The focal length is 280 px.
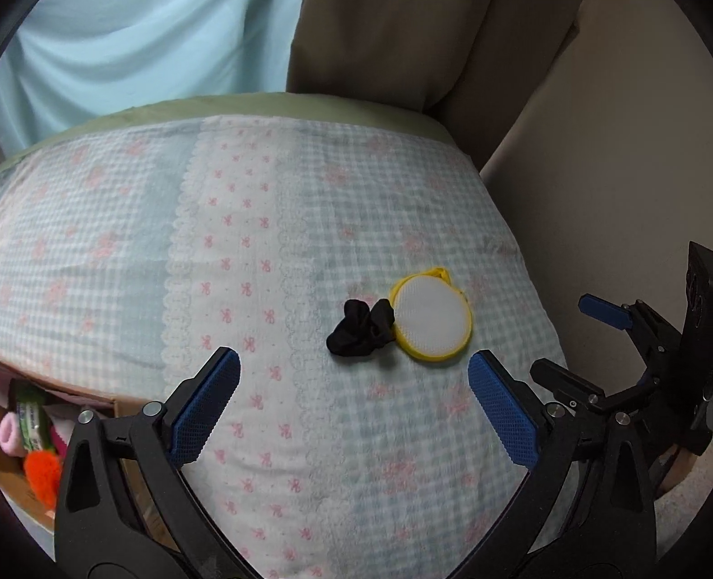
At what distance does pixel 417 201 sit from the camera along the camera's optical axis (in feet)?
1.339

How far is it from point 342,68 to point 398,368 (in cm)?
59.0

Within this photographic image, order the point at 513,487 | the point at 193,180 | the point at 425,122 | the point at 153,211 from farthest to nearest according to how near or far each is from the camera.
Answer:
the point at 425,122
the point at 193,180
the point at 153,211
the point at 513,487

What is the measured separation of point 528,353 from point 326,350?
0.289m

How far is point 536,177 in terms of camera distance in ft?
1.713

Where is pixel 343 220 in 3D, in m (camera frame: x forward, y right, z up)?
(0.365, -0.018, 0.092)

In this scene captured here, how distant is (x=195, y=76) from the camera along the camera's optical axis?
51.4cm

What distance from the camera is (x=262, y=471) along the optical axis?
0.223 meters

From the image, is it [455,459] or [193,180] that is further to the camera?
[193,180]

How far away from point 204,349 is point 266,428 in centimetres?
10.4

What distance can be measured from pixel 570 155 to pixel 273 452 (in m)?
0.729

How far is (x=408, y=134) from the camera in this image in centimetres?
49.0

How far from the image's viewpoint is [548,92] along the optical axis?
0.408 m

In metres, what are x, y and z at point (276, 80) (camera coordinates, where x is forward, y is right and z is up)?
(0.603, -0.229, 0.590)

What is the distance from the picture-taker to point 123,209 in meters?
0.283

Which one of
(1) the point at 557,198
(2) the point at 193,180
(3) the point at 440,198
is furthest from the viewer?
(1) the point at 557,198

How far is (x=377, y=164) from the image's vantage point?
1.402 feet

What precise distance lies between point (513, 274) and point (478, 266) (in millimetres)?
76

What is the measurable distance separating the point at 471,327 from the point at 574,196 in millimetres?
408

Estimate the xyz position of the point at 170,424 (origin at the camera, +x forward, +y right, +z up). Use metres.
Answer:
(0.064, -0.056, -0.042)

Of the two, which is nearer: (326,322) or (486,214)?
(326,322)

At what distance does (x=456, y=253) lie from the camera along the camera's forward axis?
0.389 meters
